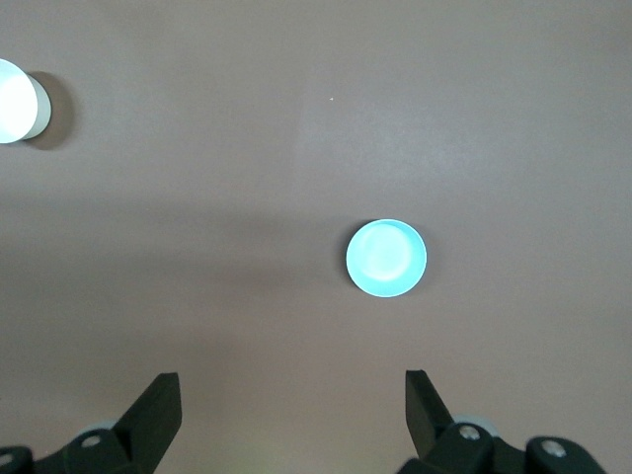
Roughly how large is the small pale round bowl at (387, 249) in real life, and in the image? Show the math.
Real span ≈ 12.0 cm
Edge pixels: (347, 258), (426, 258)
Span in the image = 426 - 347 = 79 px
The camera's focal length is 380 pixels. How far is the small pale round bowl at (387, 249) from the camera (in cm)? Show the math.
Depth = focal length * real span / span in the image = 380 * 12.0 / 79 = 57.7 cm
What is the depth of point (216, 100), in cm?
58.7
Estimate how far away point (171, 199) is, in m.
0.62
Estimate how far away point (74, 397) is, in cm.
68.2
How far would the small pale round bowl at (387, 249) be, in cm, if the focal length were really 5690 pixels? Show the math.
Depth = focal length * real span / span in the image = 5690 * 12.0 / 79 = 864.3 cm
